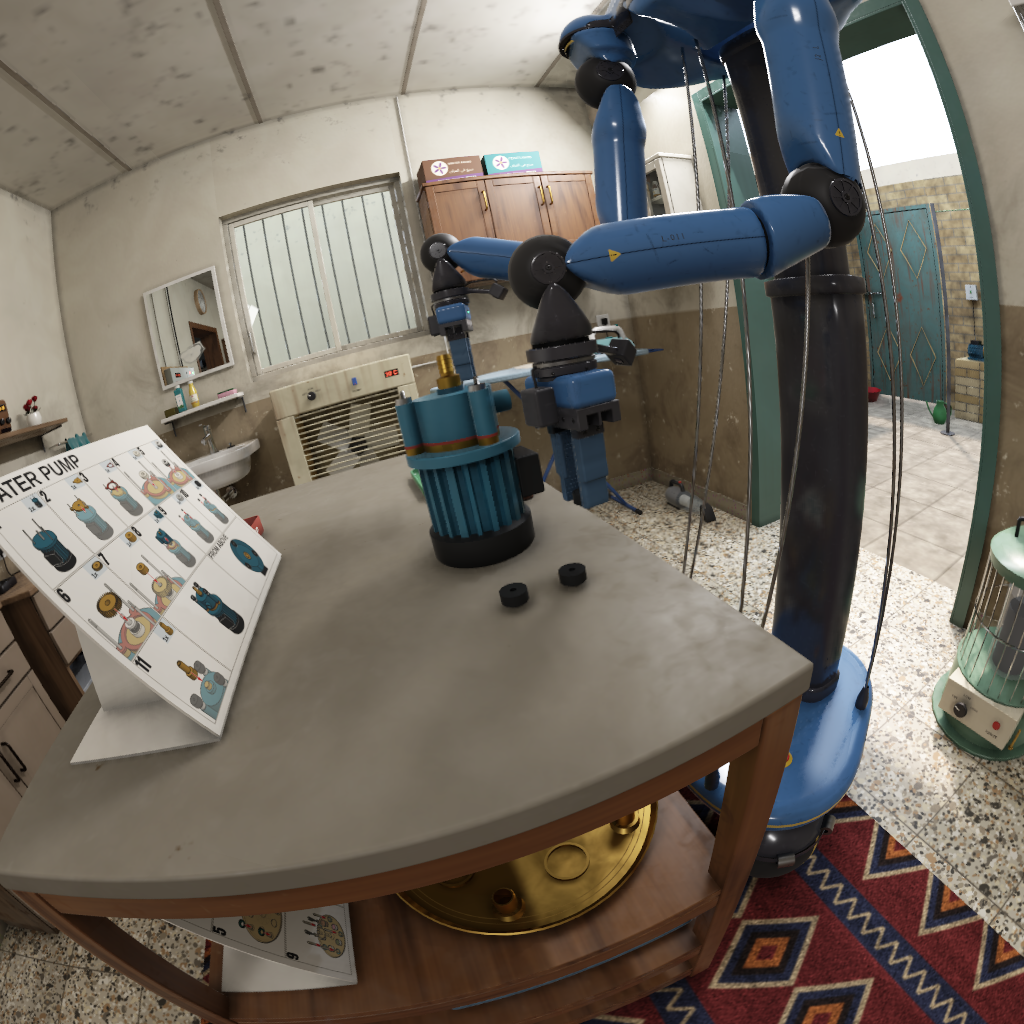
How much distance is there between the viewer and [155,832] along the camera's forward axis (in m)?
0.23

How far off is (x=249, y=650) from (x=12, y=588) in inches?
60.31

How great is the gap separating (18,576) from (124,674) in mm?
1682

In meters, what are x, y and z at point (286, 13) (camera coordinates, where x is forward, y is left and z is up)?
(1.013, 0.866, 1.915)

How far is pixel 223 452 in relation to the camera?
7.173 ft

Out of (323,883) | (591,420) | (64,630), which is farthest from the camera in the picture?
(64,630)

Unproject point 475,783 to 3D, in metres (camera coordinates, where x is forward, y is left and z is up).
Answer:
(0.267, 0.022, -0.167)

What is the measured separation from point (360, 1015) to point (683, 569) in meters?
0.88

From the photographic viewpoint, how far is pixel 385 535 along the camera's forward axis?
0.71 meters

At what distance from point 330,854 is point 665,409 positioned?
110.04 inches

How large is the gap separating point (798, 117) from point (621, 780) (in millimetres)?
612

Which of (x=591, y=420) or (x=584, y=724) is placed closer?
(x=584, y=724)

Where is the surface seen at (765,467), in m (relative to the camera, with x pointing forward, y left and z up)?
(2.072, -1.189, 0.209)

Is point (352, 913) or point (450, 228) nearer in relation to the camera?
point (352, 913)

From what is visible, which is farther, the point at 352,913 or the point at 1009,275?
the point at 1009,275

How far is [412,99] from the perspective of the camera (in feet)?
6.52

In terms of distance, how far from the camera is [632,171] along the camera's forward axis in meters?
0.67

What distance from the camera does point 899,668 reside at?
110.5cm

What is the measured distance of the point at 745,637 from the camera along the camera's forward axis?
34.1 cm

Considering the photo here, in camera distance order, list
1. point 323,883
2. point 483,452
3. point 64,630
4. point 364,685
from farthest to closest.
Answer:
point 64,630 → point 483,452 → point 364,685 → point 323,883

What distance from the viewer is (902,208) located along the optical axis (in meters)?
3.04

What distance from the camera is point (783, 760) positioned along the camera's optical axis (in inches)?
12.90

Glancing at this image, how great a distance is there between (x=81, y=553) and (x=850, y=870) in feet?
4.38
